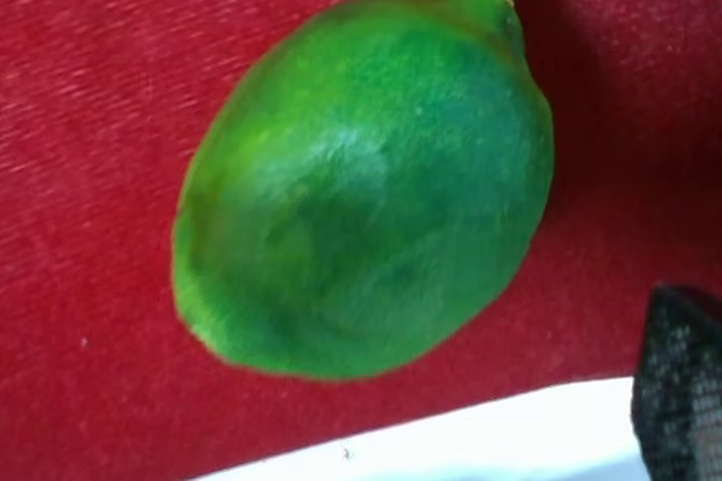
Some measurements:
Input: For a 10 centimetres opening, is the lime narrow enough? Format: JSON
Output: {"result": true}
